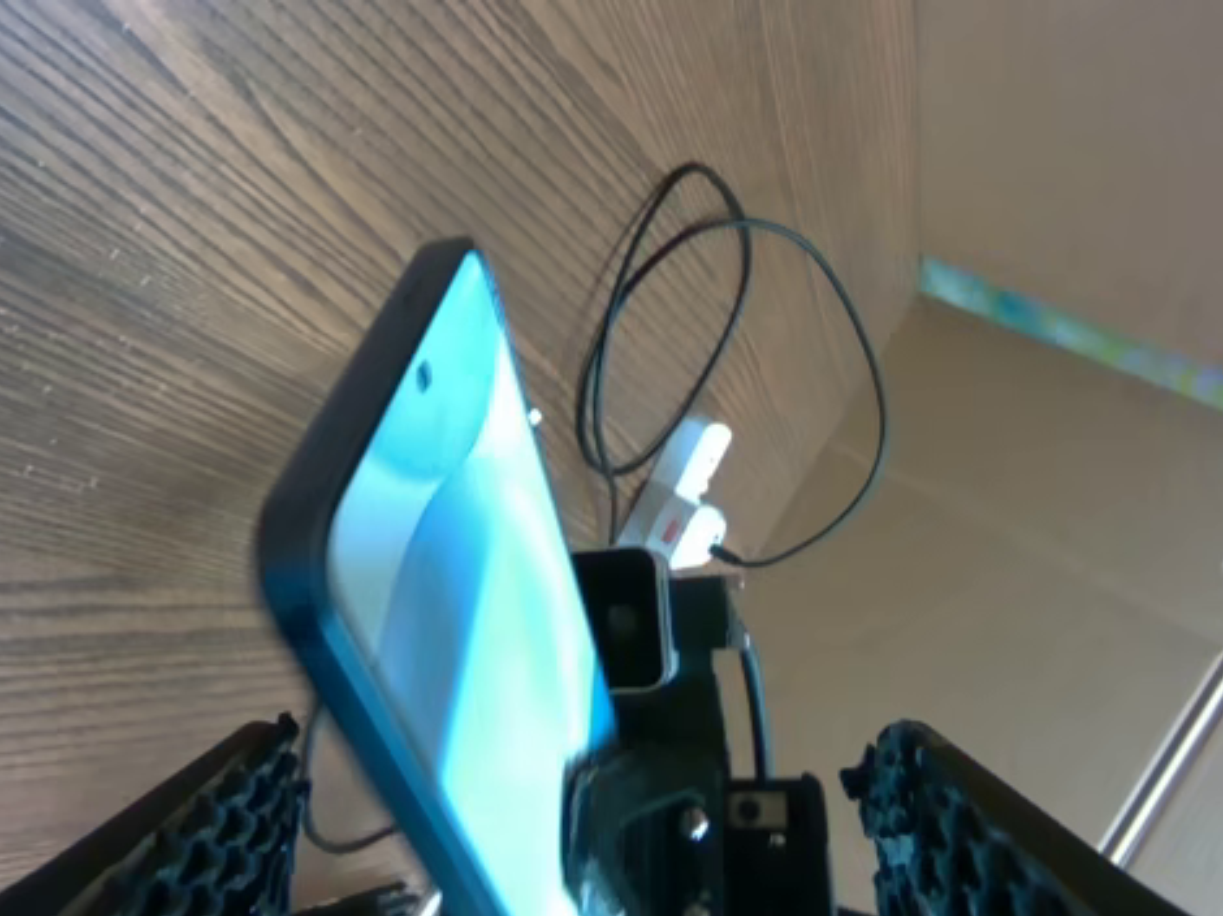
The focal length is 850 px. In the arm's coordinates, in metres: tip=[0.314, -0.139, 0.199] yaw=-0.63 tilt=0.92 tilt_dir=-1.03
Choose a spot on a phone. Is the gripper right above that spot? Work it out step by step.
Phone: at (415, 571)
Spot straight below the gripper: (454, 691)
Gap right in the picture: about 0.002 m
Gap up in the picture: about 0.016 m
Picture right, in the arm's axes = (cos(yaw), sin(yaw)) = (cos(-0.63), sin(-0.63)) = (0.808, -0.589)
Picture up, in the arm's axes = (-sin(yaw), cos(yaw)) = (0.589, 0.808)
Move = gap right * picture right + gap up * picture up = 0.002 * (0.808, -0.589) + 0.016 * (0.589, 0.808) = (0.011, 0.012) m
Target = tip + move = (0.314, -0.139) + (0.011, 0.012) = (0.325, -0.127) m
Distance to move = sqrt(0.011^2 + 0.012^2) = 0.016 m
Lined up (within 0.02 m)? 0.016 < 0.02, so yes
